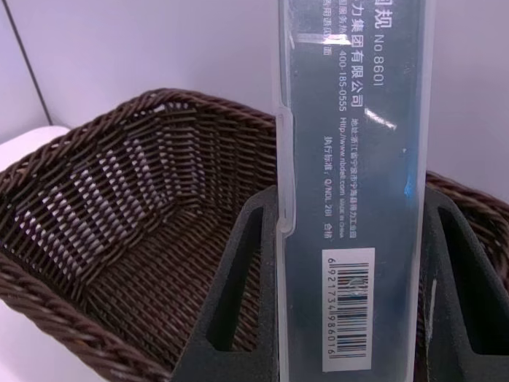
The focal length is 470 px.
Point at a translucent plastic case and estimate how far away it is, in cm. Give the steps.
Position in the image: (354, 178)
Edge pixels: (279, 180), (424, 182)
Size in pixels = √((424 - 279)² + (182 - 180)²) = 145 px
Real size ≈ 3.2 cm
Depth = focal length × real size / size in pixels = 470 × 3.2 / 145 = 10.4 cm
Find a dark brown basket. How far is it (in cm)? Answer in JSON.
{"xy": [50, 200], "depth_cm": 32.2}
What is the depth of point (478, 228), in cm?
27.2
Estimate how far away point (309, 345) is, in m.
0.11
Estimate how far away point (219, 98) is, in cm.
36.5
